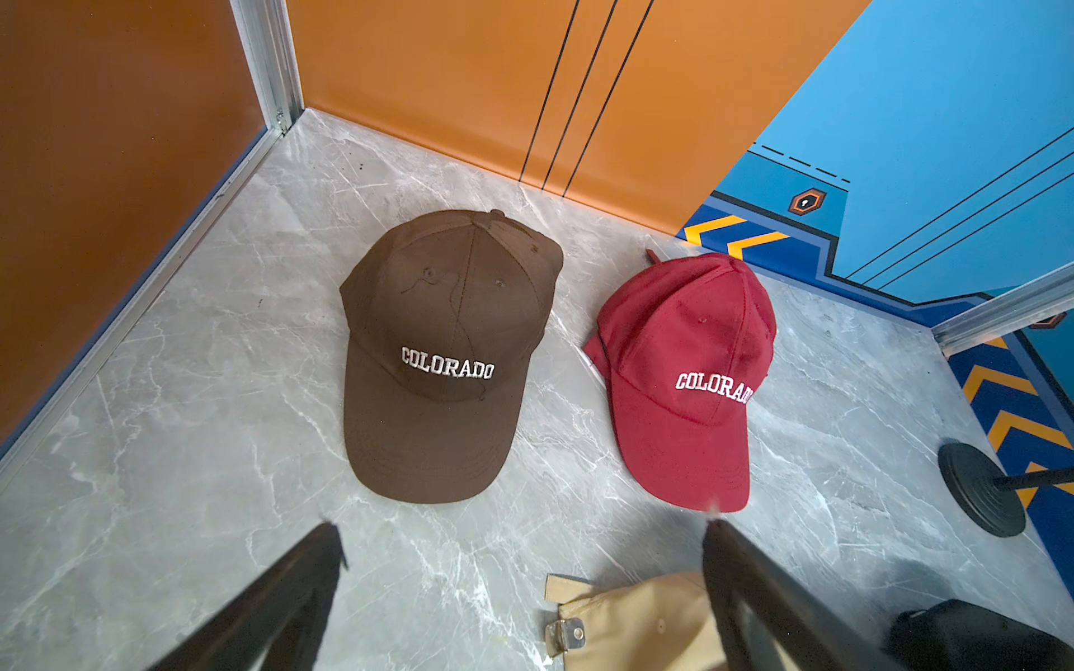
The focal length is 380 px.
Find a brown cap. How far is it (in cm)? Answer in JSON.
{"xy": [449, 289], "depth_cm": 28.2}
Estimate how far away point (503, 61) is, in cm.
45.6
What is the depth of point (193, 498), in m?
0.280
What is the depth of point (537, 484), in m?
0.358
